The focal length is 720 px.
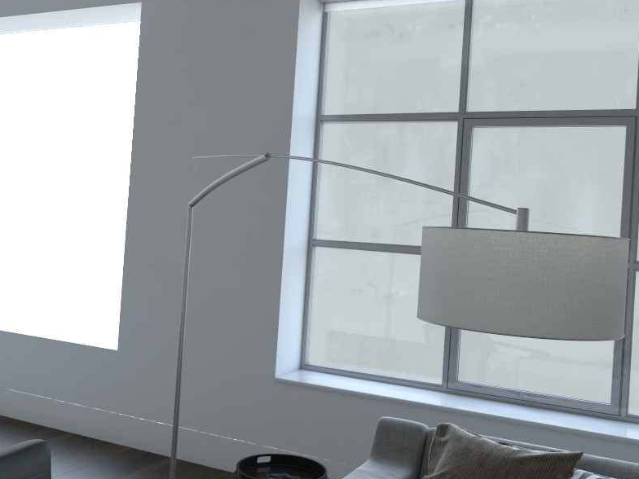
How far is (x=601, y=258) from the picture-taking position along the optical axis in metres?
1.42

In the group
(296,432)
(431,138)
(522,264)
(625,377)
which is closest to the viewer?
(522,264)

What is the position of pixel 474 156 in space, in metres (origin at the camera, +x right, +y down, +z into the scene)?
(3.78, -2.02, 17.74)

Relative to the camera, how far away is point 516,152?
18373 mm

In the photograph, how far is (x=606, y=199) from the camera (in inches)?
748

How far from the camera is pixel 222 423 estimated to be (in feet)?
14.2

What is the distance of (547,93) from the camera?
1888 centimetres

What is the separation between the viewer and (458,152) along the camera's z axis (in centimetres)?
409

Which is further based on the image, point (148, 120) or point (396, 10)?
point (396, 10)

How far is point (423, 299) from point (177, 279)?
123 inches

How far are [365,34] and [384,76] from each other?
1184mm

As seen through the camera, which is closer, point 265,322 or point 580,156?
point 265,322

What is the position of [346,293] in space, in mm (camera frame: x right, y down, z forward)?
(591, 1180, 15859)

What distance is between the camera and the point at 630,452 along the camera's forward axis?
3.40 metres

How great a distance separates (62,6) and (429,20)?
14124mm

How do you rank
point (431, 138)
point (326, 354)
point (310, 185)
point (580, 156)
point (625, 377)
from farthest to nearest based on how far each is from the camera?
point (580, 156)
point (431, 138)
point (326, 354)
point (310, 185)
point (625, 377)

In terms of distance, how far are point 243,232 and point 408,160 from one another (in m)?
13.5

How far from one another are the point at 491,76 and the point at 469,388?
15.7 m

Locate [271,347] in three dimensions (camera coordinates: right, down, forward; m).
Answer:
(-0.28, 0.62, 4.19)

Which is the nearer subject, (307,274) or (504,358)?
(307,274)

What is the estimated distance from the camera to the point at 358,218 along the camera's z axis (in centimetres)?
1670

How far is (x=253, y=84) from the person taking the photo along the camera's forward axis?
14.0 ft

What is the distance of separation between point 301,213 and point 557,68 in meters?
16.2
